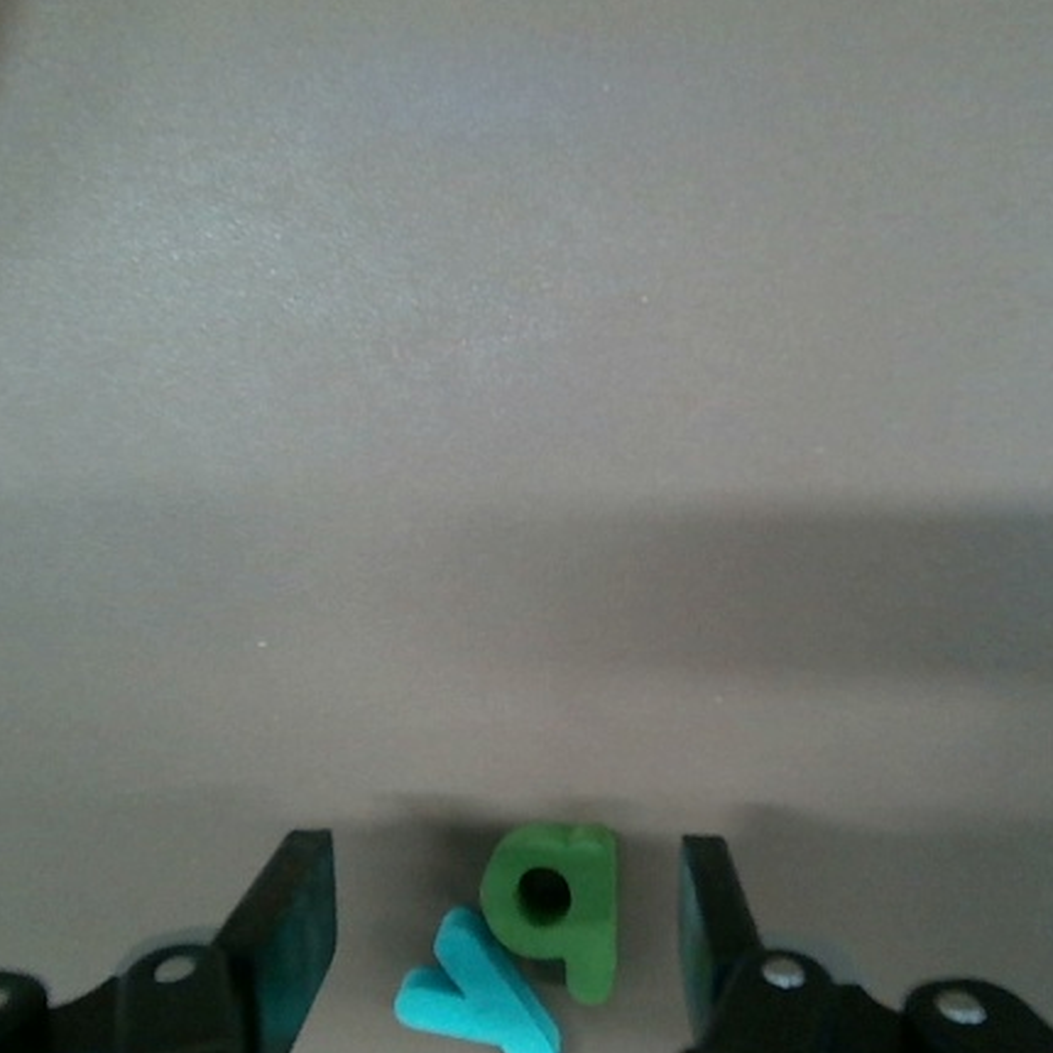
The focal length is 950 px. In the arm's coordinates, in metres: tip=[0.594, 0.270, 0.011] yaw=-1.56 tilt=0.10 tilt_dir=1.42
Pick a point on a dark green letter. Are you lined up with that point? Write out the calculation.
Dark green letter: pixel (557, 907)
Where the gripper would land: (519, 858)
Offset right in the picture ≈ 0.006 m
Offset up in the picture ≈ -0.012 m
Picture right, in the arm's axes = (cos(yaw), sin(yaw)) = (cos(-1.56), sin(-1.56)) = (0.011, -1.000)
Picture up, in the arm's axes = (-sin(yaw), cos(yaw)) = (1.000, 0.011)
Move = offset right × picture right + offset up × picture up = 0.006 × (0.011, -1.000) + (-0.012) × (1.000, 0.011) = (-0.012, -0.006) m
New position = tip + move = (0.594, 0.270) + (-0.012, -0.006) = (0.582, 0.264) m
Length of the move = √((-0.012)² + (-0.006)²) = 0.013 m
Lined up (within 0.02 m)? 0.013 < 0.02, so yes
